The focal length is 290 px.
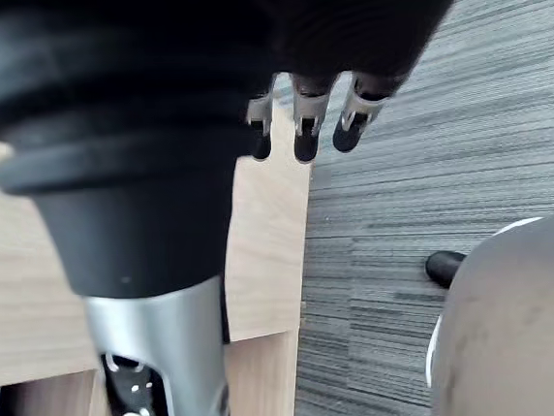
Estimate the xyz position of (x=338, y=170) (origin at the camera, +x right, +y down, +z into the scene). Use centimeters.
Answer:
(15.0, -9.2, 74.5)

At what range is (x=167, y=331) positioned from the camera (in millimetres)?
60

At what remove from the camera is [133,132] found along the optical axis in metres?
0.05

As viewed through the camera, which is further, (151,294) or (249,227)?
(249,227)

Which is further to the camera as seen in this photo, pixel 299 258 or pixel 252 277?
pixel 299 258

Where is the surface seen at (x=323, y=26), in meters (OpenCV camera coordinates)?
(0.010, -0.038, 0.066)

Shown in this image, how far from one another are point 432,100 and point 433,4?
0.70 metres

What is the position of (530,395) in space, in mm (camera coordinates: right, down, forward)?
(86, 64, 99)

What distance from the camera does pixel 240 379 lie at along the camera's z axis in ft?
2.18

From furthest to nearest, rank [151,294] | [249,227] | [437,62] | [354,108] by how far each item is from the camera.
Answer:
[437,62]
[249,227]
[354,108]
[151,294]

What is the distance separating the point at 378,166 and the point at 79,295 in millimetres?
701

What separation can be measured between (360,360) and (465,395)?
549 mm

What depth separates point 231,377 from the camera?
67.8 centimetres

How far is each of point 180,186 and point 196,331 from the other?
3.3 centimetres

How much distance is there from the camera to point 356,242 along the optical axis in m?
0.68

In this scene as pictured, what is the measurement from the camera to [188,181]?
5.5 cm

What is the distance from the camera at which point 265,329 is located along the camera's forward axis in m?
0.56

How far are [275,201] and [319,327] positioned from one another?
1.019 ft

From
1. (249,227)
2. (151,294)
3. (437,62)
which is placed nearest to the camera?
(151,294)

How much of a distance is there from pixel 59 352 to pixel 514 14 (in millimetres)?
930

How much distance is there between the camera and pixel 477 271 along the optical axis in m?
0.15

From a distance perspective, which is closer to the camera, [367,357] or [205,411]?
[205,411]

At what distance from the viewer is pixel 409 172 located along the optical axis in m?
0.66
